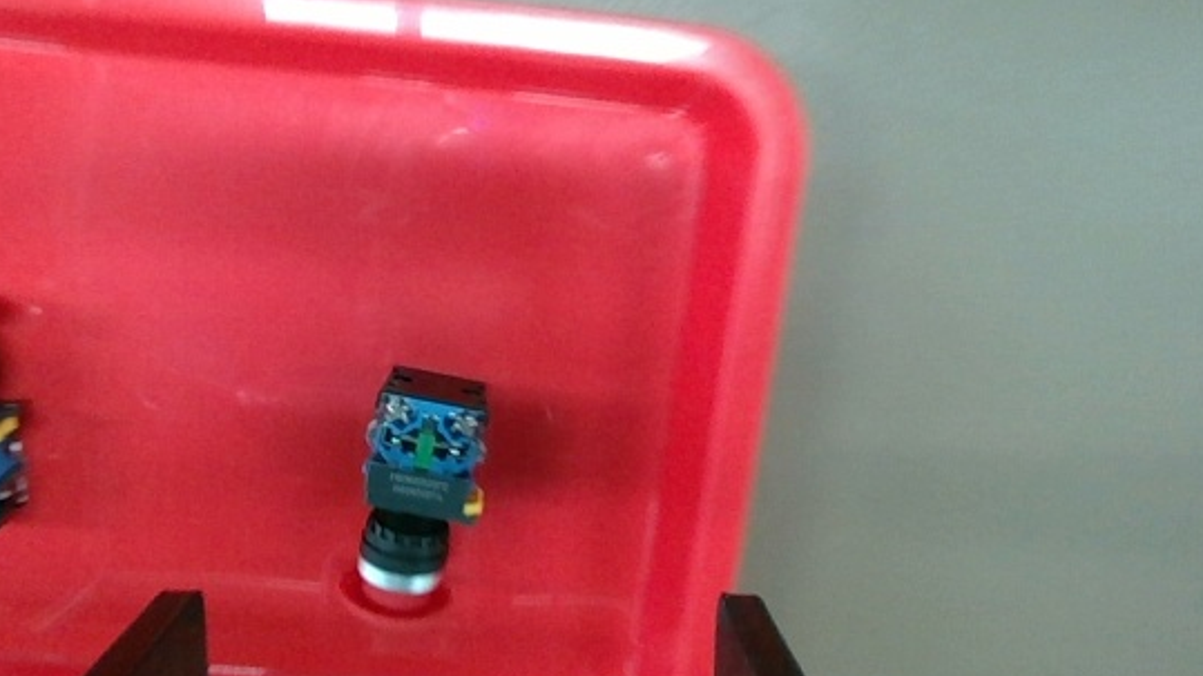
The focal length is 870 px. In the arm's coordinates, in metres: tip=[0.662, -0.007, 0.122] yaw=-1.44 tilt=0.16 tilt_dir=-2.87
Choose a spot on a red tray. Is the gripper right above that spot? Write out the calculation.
Red tray: pixel (231, 197)
Where the gripper would land: (476, 411)
Offset right in the picture: about -0.077 m
Offset up in the picture: about 0.063 m
Picture right, in the arm's axes = (cos(yaw), sin(yaw)) = (cos(-1.44), sin(-1.44)) = (0.130, -0.991)
Picture up, in the arm's axes = (-sin(yaw), cos(yaw)) = (0.991, 0.130)
Move = offset right * picture right + offset up * picture up = -0.077 * (0.130, -0.991) + 0.063 * (0.991, 0.130) = (0.052, 0.084) m
New position = tip + move = (0.662, -0.007) + (0.052, 0.084) = (0.714, 0.077) m
Distance to move = sqrt(0.052^2 + 0.084^2) = 0.099 m
Lined up (within 0.02 m)? 0.099 >= 0.02, so no
